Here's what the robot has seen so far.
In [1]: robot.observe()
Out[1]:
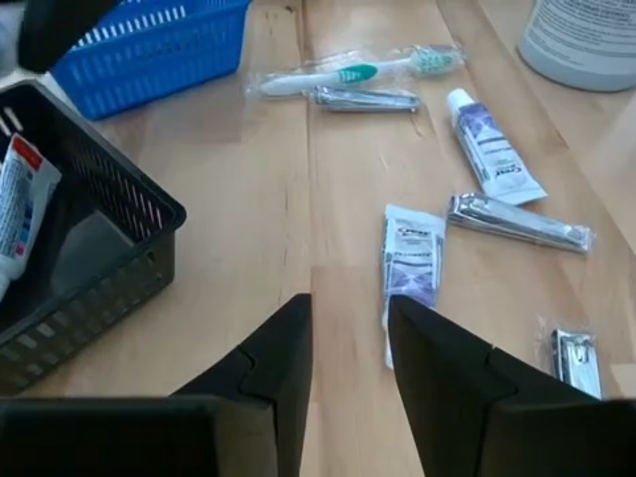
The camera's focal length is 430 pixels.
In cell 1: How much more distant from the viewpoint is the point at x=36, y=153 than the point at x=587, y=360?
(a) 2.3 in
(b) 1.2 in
a
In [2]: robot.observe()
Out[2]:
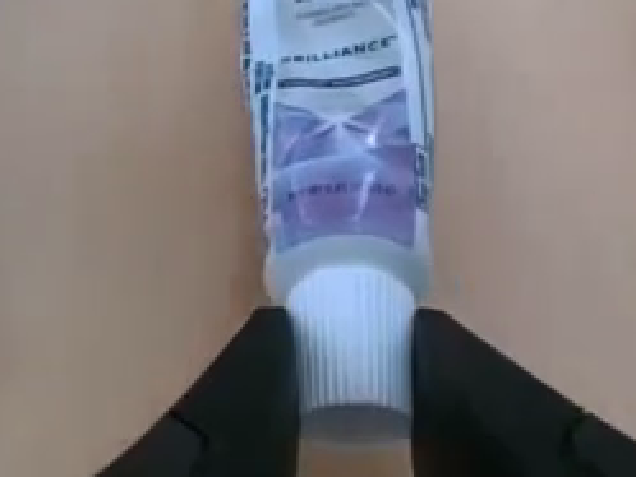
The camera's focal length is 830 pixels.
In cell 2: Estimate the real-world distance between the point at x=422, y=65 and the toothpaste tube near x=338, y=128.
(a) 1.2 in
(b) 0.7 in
b
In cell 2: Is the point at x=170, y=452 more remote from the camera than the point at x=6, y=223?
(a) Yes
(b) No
b
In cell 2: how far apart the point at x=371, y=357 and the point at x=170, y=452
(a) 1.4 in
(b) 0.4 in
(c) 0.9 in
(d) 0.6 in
a
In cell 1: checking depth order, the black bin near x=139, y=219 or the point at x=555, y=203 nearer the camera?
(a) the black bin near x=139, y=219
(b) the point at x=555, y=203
a
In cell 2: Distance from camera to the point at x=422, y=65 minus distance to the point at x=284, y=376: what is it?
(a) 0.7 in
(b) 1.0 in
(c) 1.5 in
c
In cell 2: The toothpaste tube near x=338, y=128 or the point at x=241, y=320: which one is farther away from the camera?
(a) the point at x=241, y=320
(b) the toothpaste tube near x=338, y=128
a
